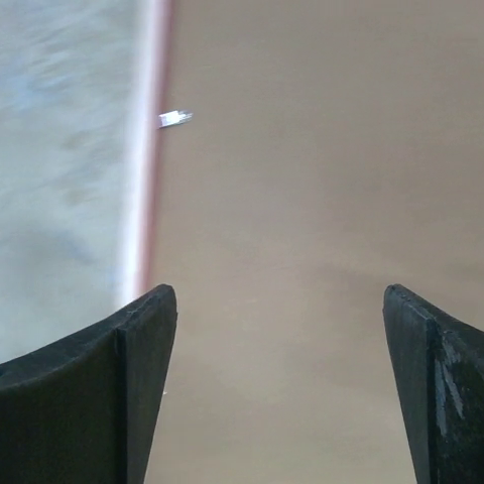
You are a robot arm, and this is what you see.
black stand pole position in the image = no black stand pole in view
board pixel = column 414, row 151
